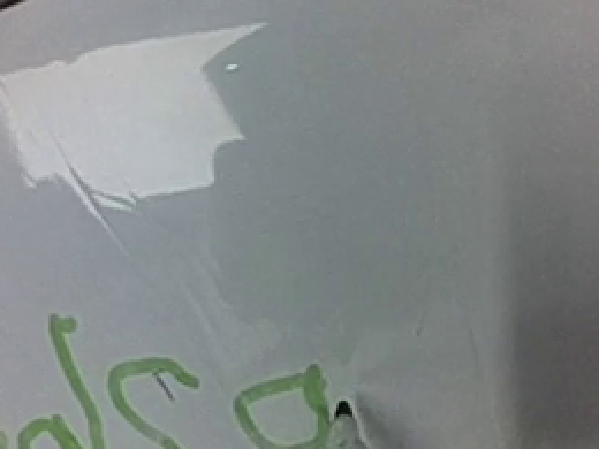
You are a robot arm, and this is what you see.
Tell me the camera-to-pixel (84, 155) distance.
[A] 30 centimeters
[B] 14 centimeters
B
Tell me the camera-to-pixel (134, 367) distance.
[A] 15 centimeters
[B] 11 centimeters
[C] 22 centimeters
A
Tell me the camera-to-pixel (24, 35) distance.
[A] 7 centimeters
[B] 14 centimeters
B
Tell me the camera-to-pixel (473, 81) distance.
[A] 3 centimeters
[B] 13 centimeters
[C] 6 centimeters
B
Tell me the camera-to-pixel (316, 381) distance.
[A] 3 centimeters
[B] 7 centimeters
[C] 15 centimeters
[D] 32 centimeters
C
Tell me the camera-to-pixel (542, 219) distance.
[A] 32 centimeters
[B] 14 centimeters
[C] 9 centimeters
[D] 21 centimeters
B
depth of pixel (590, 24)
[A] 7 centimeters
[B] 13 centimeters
B
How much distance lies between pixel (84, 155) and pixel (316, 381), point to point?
6 centimeters
